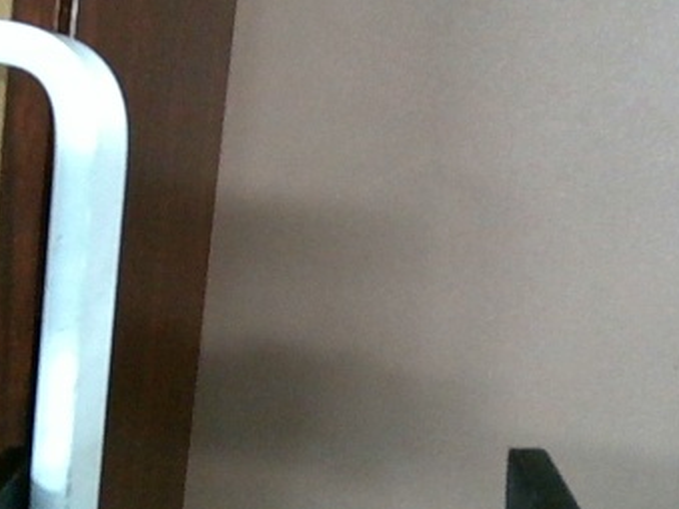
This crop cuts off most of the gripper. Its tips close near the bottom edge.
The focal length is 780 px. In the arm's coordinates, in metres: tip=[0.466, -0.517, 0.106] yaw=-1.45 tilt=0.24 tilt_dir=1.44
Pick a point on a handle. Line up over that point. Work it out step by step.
Handle: at (83, 305)
Where the gripper would land: (375, 357)
Gap right in the picture ≈ -0.026 m
Gap up in the picture ≈ 0.043 m
Picture right, in the arm's axes = (cos(yaw), sin(yaw)) = (cos(-1.45), sin(-1.45)) = (0.121, -0.993)
Picture up, in the arm's axes = (-sin(yaw), cos(yaw)) = (0.993, 0.121)
Move = gap right × picture right + gap up × picture up = -0.026 × (0.121, -0.993) + 0.043 × (0.993, 0.121) = (0.040, 0.031) m
New position = tip + move = (0.466, -0.517) + (0.040, 0.031) = (0.506, -0.486) m
Length of the move = √(0.040² + 0.031²) = 0.051 m
Lined up to begin with (within 0.02 m)? 0.051 ≥ 0.02, so no
